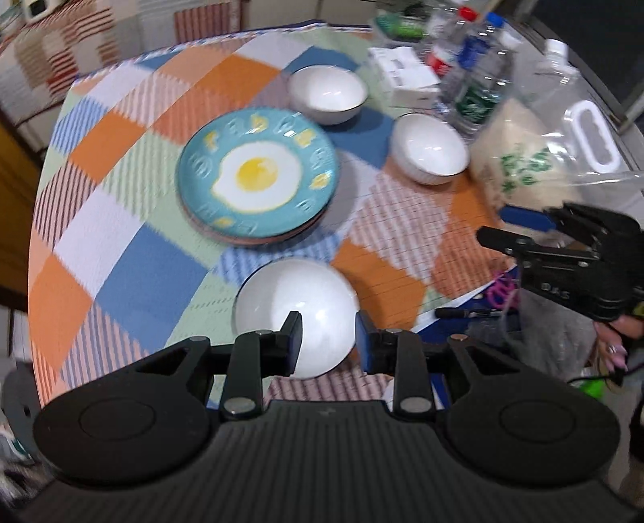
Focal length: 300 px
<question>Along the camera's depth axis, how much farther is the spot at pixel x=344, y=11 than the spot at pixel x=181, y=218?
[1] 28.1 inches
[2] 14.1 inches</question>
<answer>[1] 28.1 inches</answer>
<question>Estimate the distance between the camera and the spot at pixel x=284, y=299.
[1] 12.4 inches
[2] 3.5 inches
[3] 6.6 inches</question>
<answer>[1] 12.4 inches</answer>
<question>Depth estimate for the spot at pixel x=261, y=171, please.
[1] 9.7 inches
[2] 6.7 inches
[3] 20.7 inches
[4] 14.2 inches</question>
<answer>[4] 14.2 inches</answer>
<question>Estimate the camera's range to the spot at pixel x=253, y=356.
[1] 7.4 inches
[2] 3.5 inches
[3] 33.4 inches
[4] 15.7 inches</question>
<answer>[2] 3.5 inches</answer>
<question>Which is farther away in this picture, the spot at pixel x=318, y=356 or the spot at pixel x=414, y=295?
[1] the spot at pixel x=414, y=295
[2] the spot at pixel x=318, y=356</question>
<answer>[1] the spot at pixel x=414, y=295</answer>
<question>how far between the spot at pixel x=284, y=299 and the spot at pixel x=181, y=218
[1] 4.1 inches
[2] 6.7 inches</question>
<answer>[2] 6.7 inches</answer>
